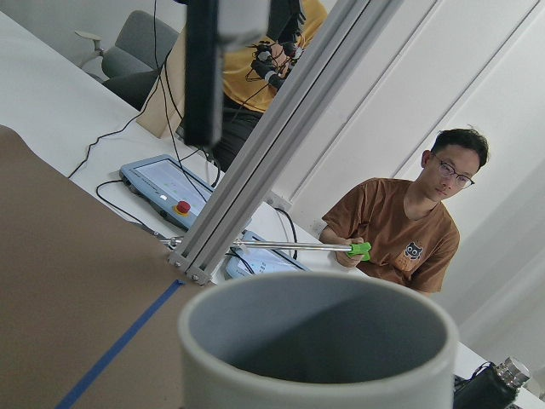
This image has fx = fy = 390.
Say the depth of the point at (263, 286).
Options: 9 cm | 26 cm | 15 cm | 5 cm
15 cm
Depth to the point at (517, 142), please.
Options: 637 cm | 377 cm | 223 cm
223 cm
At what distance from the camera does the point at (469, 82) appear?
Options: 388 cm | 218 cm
218 cm
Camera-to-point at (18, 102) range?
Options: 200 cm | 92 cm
92 cm
